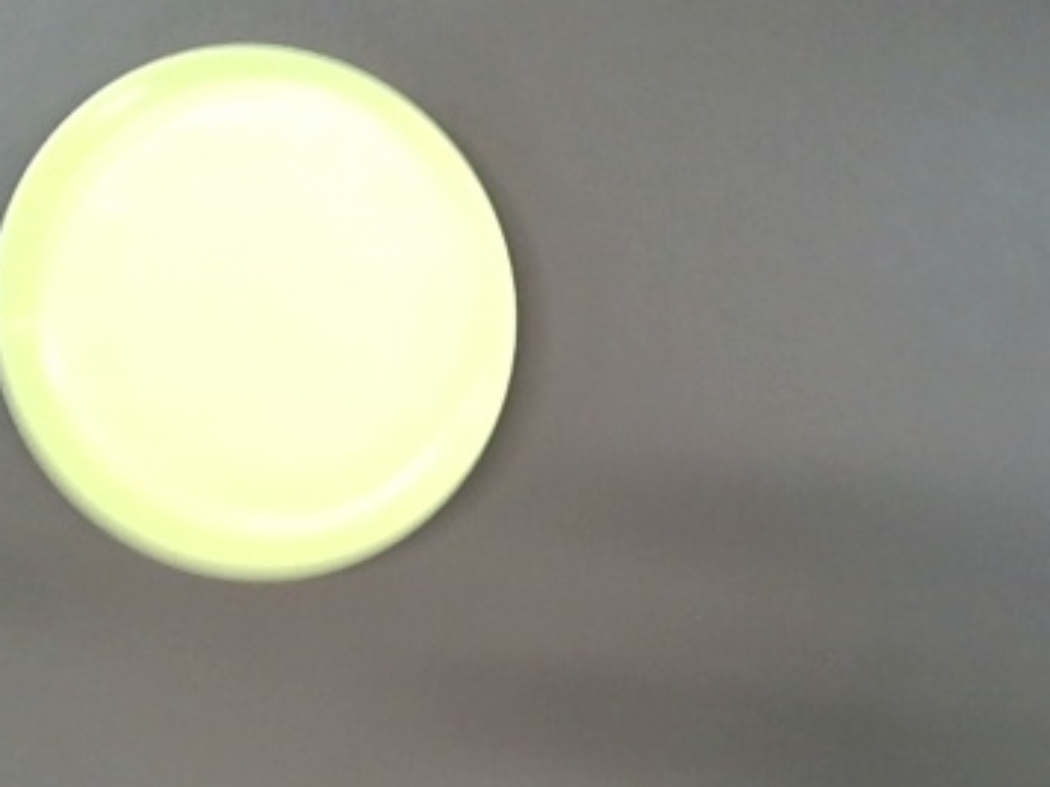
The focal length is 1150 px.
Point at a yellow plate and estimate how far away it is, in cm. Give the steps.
Position in the image: (255, 287)
Opposite edges: (253, 45), (253, 576)
Span in pixels = 576 - 45 = 531 px
Actual span ≈ 19.0 cm
Depth = focal length * actual span / span in pixels = 1150 * 19.0 / 531 = 41.1 cm
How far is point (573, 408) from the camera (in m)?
0.427
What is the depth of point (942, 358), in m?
0.421
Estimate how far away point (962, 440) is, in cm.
42.8
